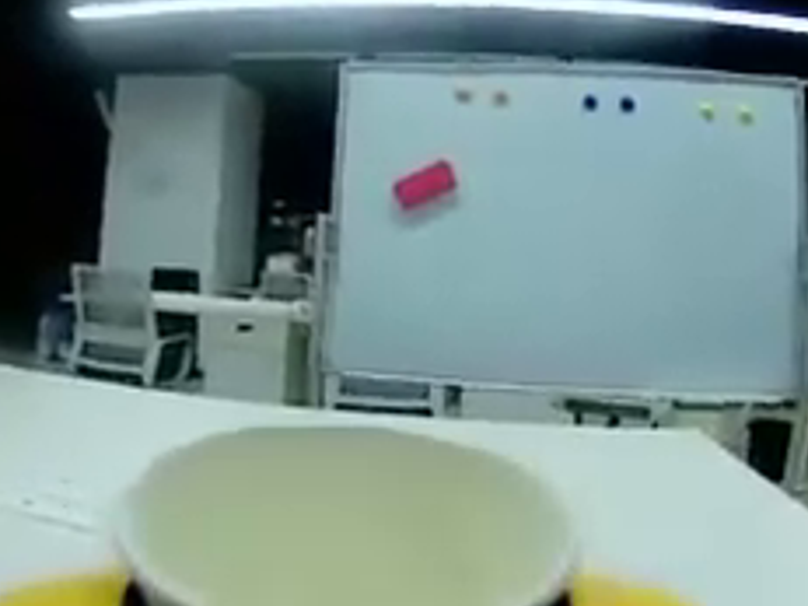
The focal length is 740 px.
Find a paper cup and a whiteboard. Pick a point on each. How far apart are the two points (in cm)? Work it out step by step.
Paper cup: pixel (348, 583), depth ≈ 12.7 cm
Whiteboard: pixel (613, 243), depth ≈ 126.1 cm
Offset across the image ≈ 46.5 cm
Depth offset = 126.1 − 12.7 = 113.4 cm
Total distance = √(offset across the image² + depth offset²) = √(46.5² + 113.4²) = 122.6 cm
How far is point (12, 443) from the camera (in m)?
0.761
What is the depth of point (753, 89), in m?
1.217
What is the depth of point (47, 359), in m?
5.217
